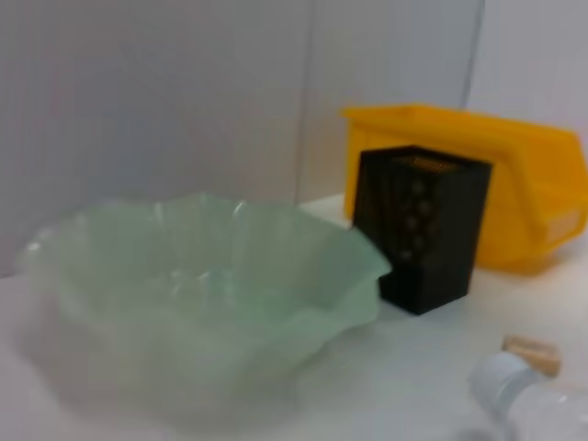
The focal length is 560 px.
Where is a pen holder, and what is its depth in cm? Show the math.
Location: (423, 225)
Edges: (352, 219), (477, 242)
Size in the image = √((477 − 352)² + (242 − 219)²) = 127 px
Actual size ≈ 9.6 cm
Distance from the camera = focal length × actual size / size in the image = 560 × 9.6 / 127 = 42.3 cm
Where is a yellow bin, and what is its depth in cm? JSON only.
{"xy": [537, 207], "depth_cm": 46.2}
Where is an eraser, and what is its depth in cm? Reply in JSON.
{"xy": [532, 353], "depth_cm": 34.7}
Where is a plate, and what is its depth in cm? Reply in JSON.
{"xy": [194, 277], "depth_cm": 42.4}
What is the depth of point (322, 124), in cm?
65.2
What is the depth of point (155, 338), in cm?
32.5
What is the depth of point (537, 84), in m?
0.838
